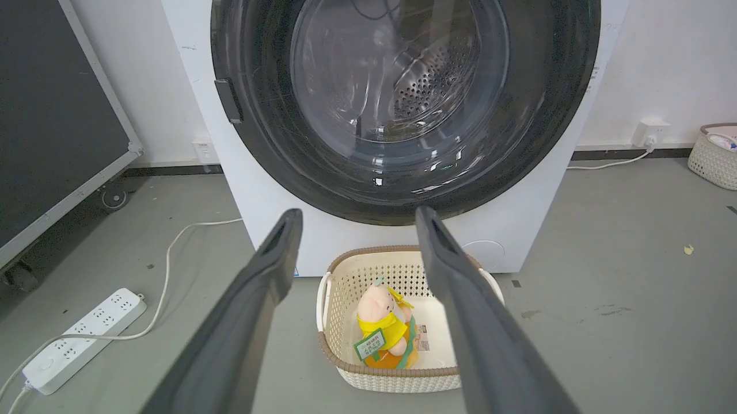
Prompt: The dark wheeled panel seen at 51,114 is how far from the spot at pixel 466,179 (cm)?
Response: roughly 109.7 cm

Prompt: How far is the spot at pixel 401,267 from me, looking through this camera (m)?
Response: roughly 0.598 m

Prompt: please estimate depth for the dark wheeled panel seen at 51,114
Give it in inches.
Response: roughly 29.0 in

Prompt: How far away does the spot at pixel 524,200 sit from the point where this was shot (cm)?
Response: roughly 52.1 cm

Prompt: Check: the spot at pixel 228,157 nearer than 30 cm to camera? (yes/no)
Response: no

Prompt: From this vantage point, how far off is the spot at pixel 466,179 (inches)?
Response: roughly 17.6 in

